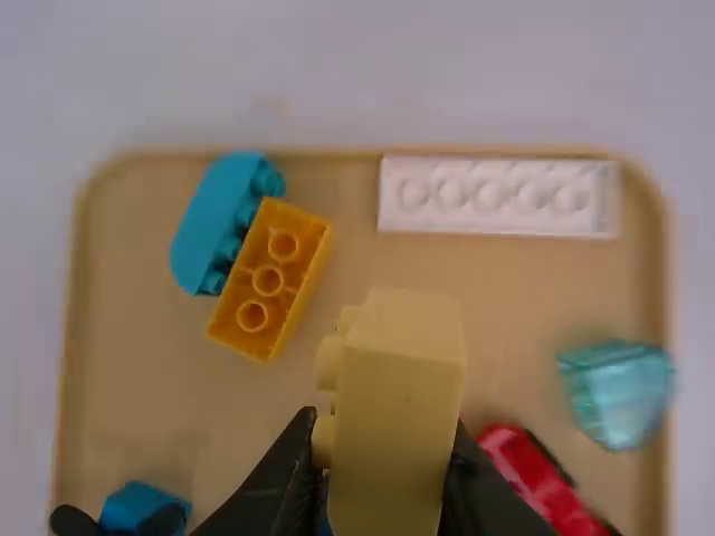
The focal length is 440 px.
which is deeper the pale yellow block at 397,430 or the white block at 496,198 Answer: white block
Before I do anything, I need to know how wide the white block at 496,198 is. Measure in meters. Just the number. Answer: 0.031
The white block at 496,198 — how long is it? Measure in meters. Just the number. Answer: 0.093
